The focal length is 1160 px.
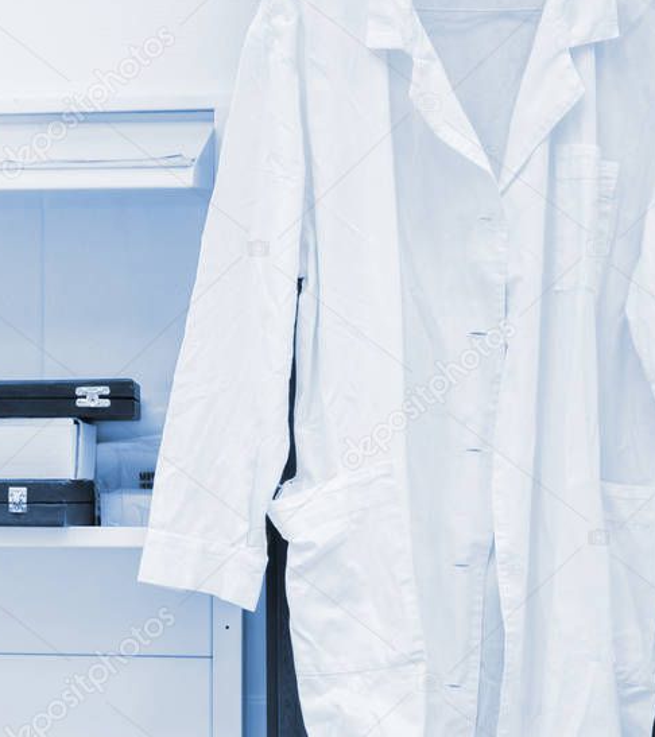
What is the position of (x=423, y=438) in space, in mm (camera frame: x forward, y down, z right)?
(1444, 88, 120)

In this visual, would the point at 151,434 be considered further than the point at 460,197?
Yes

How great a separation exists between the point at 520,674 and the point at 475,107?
28.5 inches

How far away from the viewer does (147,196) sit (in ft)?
5.85

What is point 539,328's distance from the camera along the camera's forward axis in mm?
1418

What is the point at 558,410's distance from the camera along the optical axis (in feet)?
4.61

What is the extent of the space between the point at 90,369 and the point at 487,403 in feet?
2.30

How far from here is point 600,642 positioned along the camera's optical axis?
134cm

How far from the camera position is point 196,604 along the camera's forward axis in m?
1.78

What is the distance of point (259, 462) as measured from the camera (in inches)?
56.4

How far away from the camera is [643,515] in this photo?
4.62 ft

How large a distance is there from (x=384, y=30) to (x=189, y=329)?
435mm

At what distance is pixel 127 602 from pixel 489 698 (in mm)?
640

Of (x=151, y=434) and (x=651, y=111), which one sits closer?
(x=651, y=111)

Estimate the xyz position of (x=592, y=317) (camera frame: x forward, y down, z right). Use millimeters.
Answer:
(1402, -61, 319)

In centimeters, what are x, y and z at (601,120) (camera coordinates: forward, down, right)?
(148, -31, 34)

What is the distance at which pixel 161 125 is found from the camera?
6.10 ft

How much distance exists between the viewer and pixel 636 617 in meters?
1.39

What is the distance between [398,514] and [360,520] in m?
0.05

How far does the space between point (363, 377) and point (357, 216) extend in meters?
0.20

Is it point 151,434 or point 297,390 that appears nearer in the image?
point 297,390
